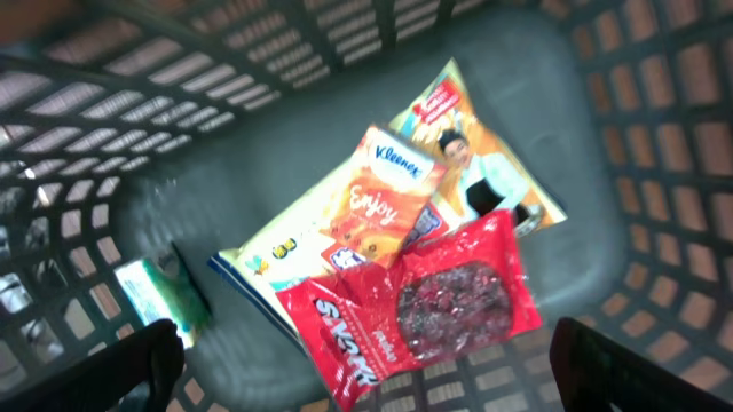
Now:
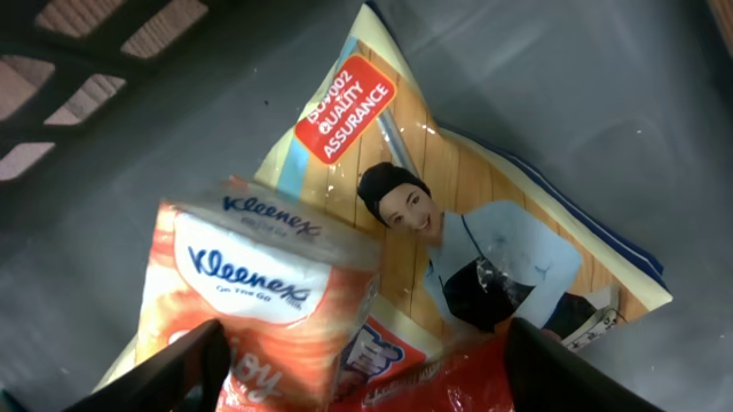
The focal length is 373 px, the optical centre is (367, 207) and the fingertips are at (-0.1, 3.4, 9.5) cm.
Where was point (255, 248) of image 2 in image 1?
[407, 149]
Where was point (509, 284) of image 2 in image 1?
[495, 193]
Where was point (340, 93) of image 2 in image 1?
[438, 94]
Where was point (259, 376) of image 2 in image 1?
[387, 213]
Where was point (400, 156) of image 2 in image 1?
[458, 127]
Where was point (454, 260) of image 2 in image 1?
[473, 177]
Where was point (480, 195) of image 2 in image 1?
[489, 149]
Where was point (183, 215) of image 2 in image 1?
[379, 132]
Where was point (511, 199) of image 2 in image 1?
[502, 153]
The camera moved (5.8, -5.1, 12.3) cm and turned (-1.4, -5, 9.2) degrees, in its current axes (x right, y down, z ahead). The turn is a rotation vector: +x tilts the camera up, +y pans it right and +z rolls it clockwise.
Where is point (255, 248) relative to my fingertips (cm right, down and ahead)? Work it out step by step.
Same point in image 1: (407, 149)
Lens distortion: small
Without the rotation = (407, 149) rotated by (1.4, 5, -9.2) degrees = (430, 131)
Parallax in x = 430 − 255 = 175 px
Pixels from centre = 430 − 367 = 63 px
Depth = (focal length × move right − pixels from centre × move ahead) / parallax = (373 × 5.8 − 63 × 12.3) / 175 = (2163.4 − 774.9) / 175 = 1388.5 / 175 = 7.9 cm
Right of the camera = (x − centre x) × depth / focal length = (255 − 367) × 7.9 / 373 = -2.4 cm
Down from the camera = (y − centre y) × depth / focal length = (248 − 207) × 7.9 / 373 = 0.9 cm
Offset = (right, down, depth) − fingertips = (-2.4, 0.9, 7.9) − (-0.1, 3.4, 9.5) = (-2.3, -2.5, -1.6) cm
Is that point where the fingertips would close? no
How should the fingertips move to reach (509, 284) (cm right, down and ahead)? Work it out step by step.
Same point in image 1: (495, 193)
Lens distortion: small
Without the rotation = (495, 193) rotated by (1.4, 5, -9.2) degrees = (528, 160)
Parallax in y = 160 − 284 = -124 px
Pixels from centre = 160 − 207 = -47 px
Depth = (focal length × move down − pixels from centre × move ahead) / parallax = (373 × (-5.1) − (-47) × 12.3) / (-124) = (-1902.3 − (-578.1)) / (-124) = -1324.2 / (-124) = 10.7 cm
Right of the camera = (x − centre x) × depth / focal length = (509 − 367) × 10.7 / 373 = 4.1 cm
Down from the camera = (y − centre y) × depth / focal length = (284 − 207) × 10.7 / 373 = 2.2 cm
Offset = (right, down, depth) − fingertips = (4.1, 2.2, 10.7) − (-0.1, 3.4, 9.5) = (4.2, -1.2, 1.2) cm
Is that point where the fingertips would close? maybe
